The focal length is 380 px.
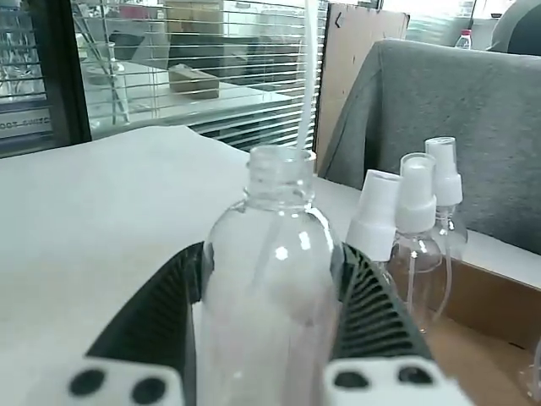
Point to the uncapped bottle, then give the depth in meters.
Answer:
(271, 287), 0.115 meters

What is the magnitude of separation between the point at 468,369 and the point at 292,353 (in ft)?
0.672

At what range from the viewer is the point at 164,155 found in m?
0.620

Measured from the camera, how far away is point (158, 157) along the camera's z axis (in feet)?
1.987

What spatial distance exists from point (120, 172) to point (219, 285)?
477mm

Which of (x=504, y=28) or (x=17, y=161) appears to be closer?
(x=17, y=161)

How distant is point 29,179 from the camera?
50.0 cm

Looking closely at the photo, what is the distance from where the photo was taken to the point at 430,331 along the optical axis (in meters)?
0.298

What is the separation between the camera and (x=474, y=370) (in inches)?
10.48

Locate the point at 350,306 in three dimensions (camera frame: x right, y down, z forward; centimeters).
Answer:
(2.0, 2.8, 10.3)

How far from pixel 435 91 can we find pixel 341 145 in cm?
16.0

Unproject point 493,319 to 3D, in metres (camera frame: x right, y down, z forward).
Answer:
(0.167, 0.089, 0.294)

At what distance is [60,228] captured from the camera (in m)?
0.397

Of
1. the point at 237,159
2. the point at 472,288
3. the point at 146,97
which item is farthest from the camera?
the point at 146,97

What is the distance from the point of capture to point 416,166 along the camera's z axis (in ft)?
0.689

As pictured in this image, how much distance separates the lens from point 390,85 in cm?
51.4

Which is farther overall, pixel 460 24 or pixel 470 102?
pixel 460 24

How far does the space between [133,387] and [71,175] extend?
1.707 ft
